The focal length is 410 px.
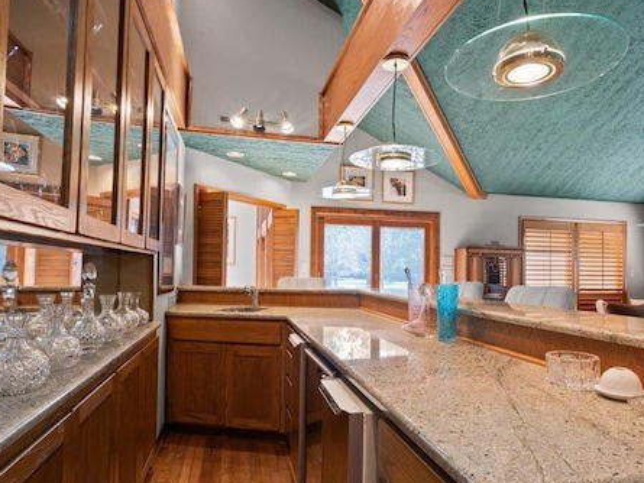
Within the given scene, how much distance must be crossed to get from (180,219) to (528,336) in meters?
3.08

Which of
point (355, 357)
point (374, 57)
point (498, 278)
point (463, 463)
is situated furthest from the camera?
point (498, 278)

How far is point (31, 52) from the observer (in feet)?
3.54

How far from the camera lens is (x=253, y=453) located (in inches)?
104

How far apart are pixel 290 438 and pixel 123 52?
6.70 ft

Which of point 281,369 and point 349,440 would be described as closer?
point 349,440

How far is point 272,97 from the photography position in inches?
159

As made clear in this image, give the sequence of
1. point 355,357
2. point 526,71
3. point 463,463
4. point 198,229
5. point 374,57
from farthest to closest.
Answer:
point 198,229 > point 374,57 > point 526,71 > point 355,357 > point 463,463

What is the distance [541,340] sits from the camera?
4.28ft

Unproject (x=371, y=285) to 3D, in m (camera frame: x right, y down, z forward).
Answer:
(0.77, 0.69, 6.15)

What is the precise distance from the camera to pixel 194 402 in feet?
9.48

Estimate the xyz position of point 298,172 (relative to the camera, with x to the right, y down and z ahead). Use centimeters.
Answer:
(-27, -84, 518)

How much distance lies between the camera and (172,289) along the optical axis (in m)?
3.30

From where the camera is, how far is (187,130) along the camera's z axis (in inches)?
140

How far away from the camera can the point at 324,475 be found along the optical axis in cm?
132

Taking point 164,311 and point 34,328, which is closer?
point 34,328

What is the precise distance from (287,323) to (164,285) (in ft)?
2.98

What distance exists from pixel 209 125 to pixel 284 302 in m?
1.70

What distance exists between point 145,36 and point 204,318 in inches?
68.5

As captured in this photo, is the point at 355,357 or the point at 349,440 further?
the point at 355,357

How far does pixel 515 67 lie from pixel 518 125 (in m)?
3.72

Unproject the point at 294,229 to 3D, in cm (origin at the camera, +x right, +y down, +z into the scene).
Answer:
(-35, -15, 564)

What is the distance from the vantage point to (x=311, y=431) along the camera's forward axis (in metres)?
1.62
